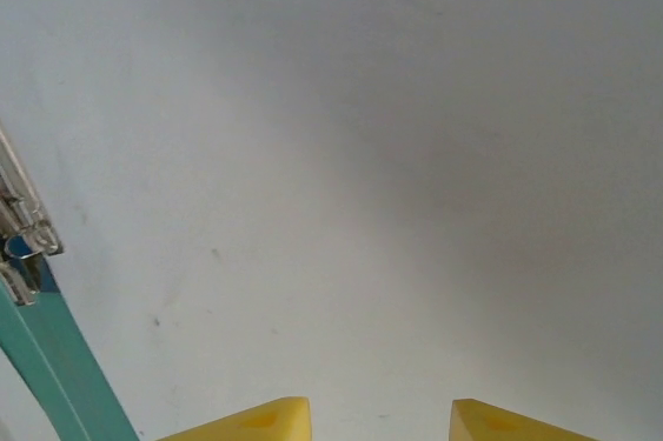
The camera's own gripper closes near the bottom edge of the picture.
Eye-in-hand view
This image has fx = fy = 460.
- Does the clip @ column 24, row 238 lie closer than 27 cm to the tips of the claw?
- Yes
